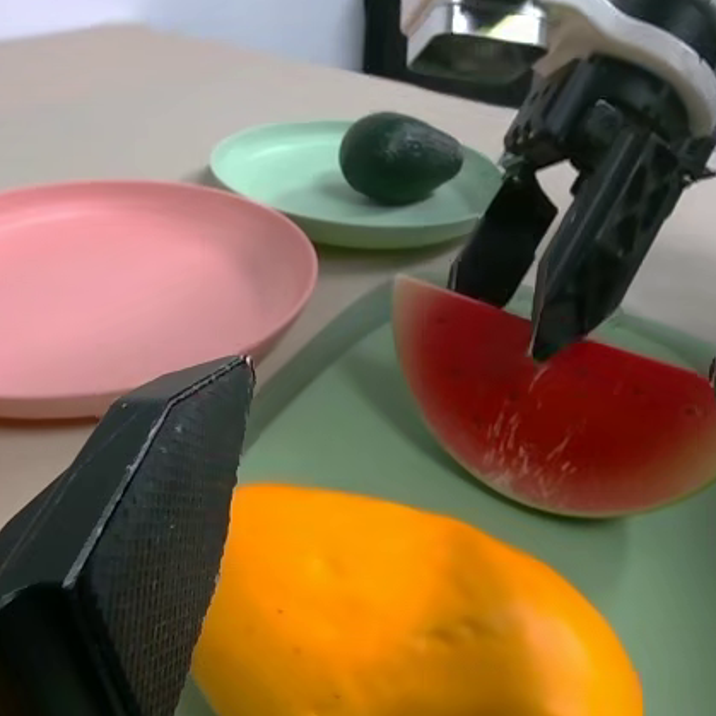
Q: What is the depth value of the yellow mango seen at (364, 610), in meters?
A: about 0.132 m
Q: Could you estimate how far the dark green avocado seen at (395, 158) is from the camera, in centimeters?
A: about 39.1 cm
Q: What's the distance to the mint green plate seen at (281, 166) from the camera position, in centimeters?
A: about 46.4 cm
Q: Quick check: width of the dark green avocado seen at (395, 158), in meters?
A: about 0.064 m
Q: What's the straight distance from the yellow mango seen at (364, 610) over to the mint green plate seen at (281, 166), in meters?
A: about 0.380 m
